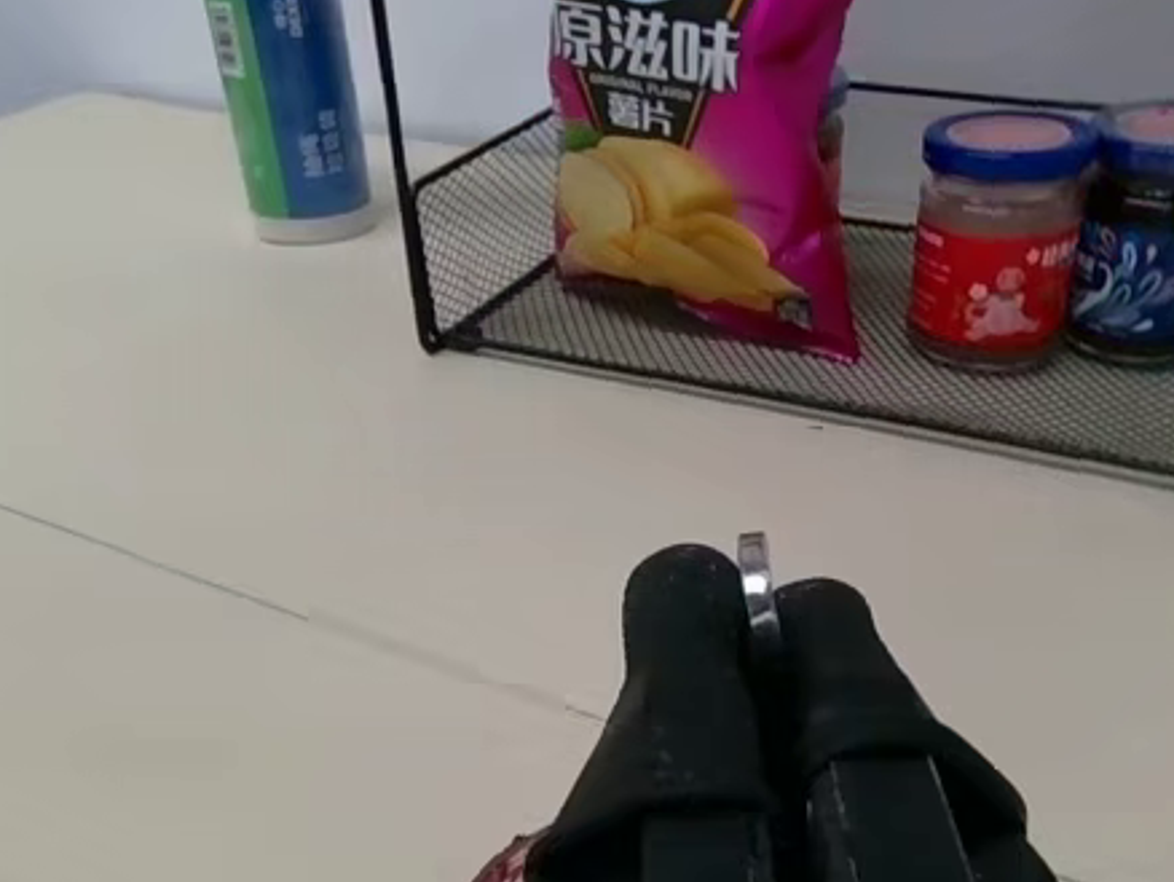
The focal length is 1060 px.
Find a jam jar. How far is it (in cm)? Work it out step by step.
Pixel: (1006, 172)
Edge pixels: (990, 365), (1013, 111)
Span in pixels = √((1013 − 990)² + (365 − 111)²) = 255 px
Actual span ≈ 9.0 cm
Depth = focal length × actual span / span in pixels = 1060 × 9.0 / 255 = 37.4 cm
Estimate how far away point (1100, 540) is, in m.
0.310
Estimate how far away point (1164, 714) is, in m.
0.254
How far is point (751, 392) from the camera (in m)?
0.377
